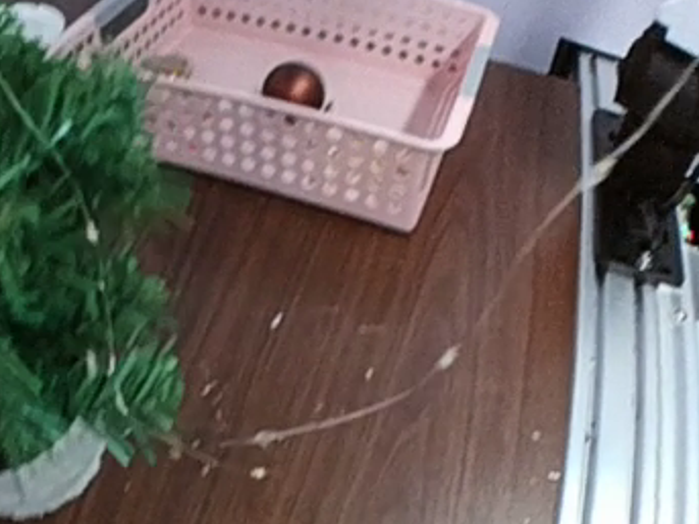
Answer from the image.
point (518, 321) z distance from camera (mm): 427
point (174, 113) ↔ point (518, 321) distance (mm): 264
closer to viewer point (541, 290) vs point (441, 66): point (541, 290)
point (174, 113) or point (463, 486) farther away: point (174, 113)
